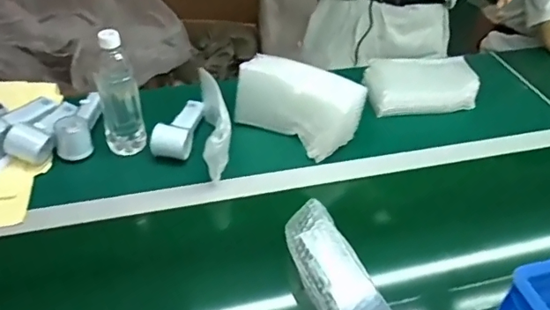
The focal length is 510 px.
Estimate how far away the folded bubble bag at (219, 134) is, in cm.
87.0
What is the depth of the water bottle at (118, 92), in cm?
83.9
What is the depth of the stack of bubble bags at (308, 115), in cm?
90.6
